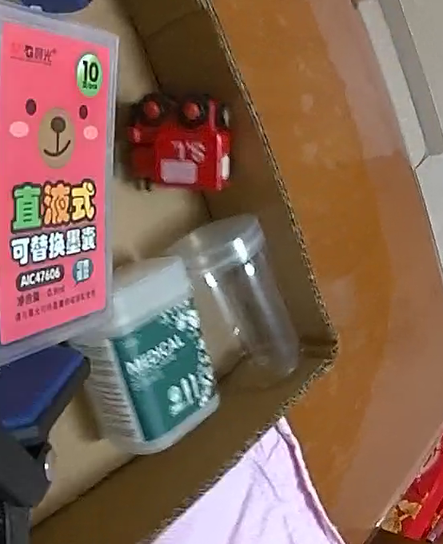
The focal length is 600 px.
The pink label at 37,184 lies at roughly one hundred thirty-three millimetres from the camera.
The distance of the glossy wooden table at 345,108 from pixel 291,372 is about two hundred forty-five millimetres.
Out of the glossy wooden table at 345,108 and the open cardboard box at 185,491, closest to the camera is the open cardboard box.
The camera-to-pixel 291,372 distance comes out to three hundred thirty-two millimetres.
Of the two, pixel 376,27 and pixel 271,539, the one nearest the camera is pixel 271,539.
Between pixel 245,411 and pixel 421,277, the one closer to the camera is pixel 245,411.
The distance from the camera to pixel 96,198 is one hundred forty-nine millimetres.
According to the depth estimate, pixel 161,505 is two hundred sixty-seven millimetres from the camera.
